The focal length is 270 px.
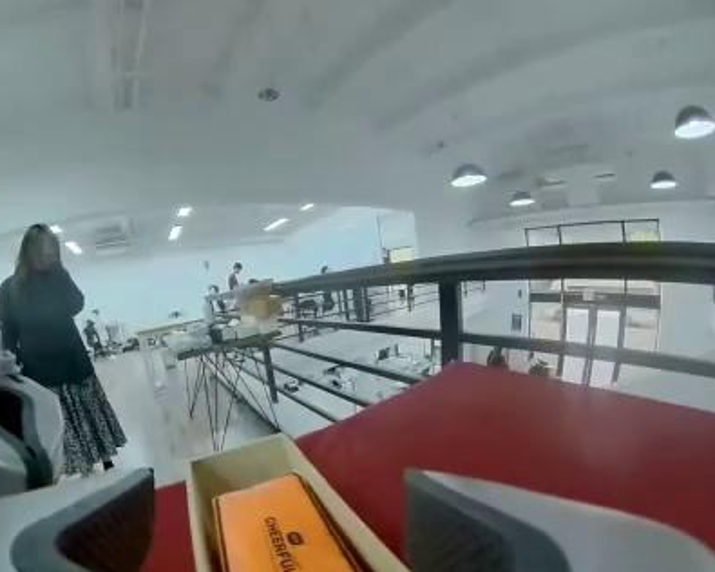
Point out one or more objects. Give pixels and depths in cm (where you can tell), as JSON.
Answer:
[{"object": "dark skirt", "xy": [87, 426]}, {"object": "packet", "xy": [288, 563], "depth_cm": 11.7}]

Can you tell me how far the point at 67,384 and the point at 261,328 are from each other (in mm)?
1213

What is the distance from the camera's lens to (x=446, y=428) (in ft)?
1.42

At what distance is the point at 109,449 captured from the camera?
101.3 centimetres

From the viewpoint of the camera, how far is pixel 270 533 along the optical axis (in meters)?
0.14

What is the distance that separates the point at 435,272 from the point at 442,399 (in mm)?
424

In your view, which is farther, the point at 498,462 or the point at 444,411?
the point at 444,411

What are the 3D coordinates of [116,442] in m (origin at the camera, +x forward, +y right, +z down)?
(1.075, -1.473, 0.965)

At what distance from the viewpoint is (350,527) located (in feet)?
0.49

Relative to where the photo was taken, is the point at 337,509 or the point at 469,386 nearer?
the point at 337,509

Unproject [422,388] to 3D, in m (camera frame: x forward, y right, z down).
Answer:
(0.581, 0.149, 0.215)

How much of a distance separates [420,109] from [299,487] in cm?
530.5

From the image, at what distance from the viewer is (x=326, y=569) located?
0.382 feet

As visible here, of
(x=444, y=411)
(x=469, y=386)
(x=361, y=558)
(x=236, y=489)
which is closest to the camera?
(x=361, y=558)

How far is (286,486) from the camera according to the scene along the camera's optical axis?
0.635ft

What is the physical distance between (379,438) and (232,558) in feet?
1.05

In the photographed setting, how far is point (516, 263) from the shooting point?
0.71 meters

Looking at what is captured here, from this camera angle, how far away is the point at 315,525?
152 mm
